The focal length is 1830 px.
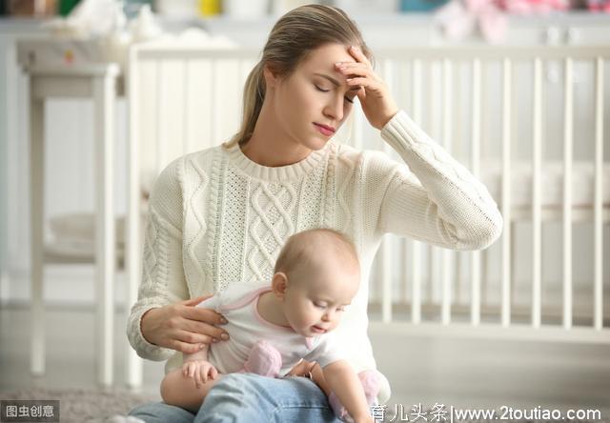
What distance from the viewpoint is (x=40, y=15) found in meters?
7.78

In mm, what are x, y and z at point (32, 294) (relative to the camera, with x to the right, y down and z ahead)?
(-777, 238, 5209)

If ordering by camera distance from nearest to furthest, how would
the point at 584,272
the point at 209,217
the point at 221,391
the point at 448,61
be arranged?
1. the point at 221,391
2. the point at 209,217
3. the point at 448,61
4. the point at 584,272

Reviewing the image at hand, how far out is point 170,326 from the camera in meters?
2.63

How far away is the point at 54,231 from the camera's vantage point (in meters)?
5.39

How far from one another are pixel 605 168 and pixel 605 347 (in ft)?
5.11

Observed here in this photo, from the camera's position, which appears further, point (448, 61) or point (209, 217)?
point (448, 61)

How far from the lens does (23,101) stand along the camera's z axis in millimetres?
7324

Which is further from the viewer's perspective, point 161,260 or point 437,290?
point 437,290

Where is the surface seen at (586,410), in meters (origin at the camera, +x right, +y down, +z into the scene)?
(0.67, 0.47, 4.33)

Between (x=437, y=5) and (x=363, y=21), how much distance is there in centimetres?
49

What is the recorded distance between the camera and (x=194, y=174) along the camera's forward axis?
9.64ft

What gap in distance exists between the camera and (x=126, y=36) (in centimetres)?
537

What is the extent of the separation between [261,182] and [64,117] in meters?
4.57

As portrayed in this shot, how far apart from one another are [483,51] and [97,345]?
52.6 inches

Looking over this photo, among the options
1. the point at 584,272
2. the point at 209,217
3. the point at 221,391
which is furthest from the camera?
the point at 584,272

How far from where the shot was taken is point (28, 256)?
7502 mm

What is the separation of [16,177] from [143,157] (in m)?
2.18

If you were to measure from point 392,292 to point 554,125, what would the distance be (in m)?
0.99

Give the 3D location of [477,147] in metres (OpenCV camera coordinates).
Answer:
(0.42, -0.16, 4.41)

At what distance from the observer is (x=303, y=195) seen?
286 centimetres

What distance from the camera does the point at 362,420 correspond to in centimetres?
234
